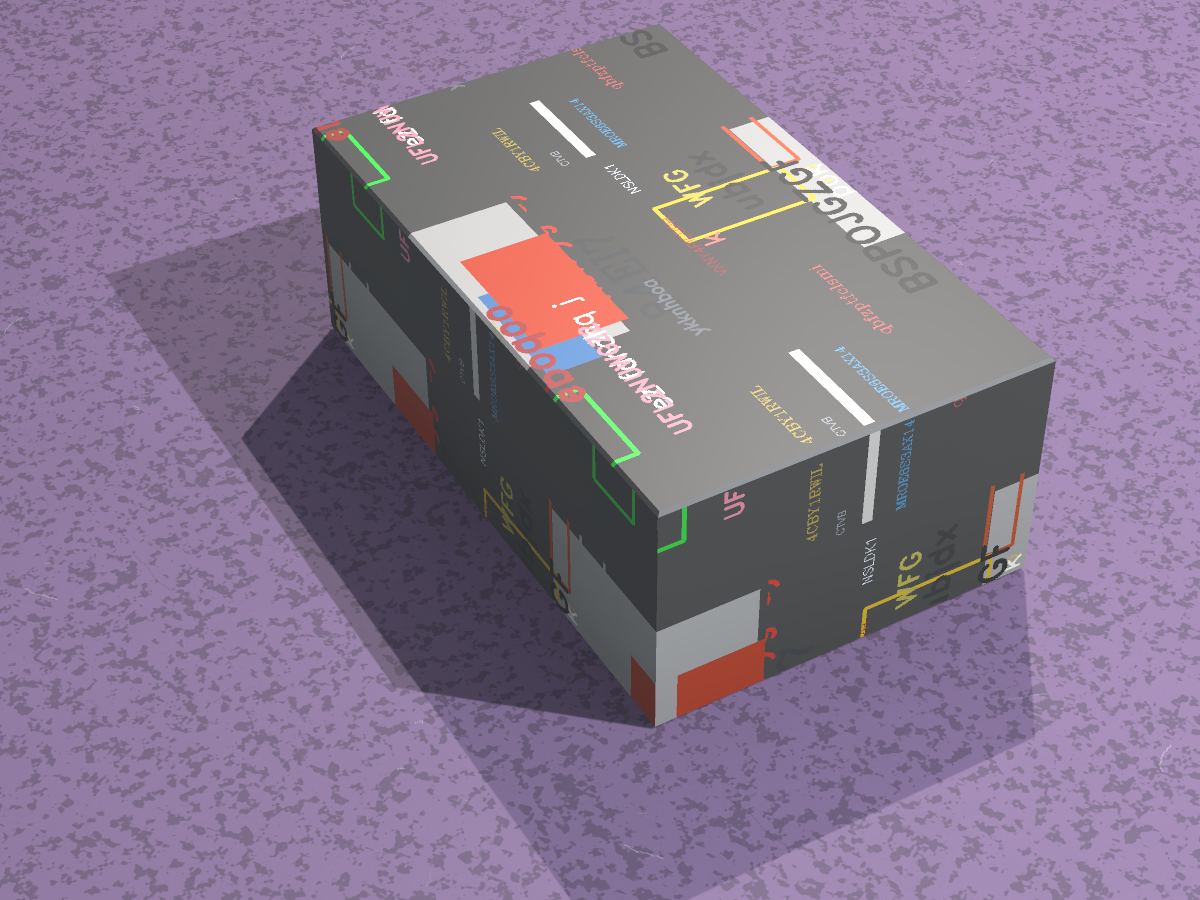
the box at (679, 363) → point (831, 305) length = 4.0 centimeters
camera-to-box at (679, 363) distance = 50.6 centimeters
point (736, 382) z distance from camera = 50.1 centimeters
measured depth of point (304, 783) = 49.8 centimeters
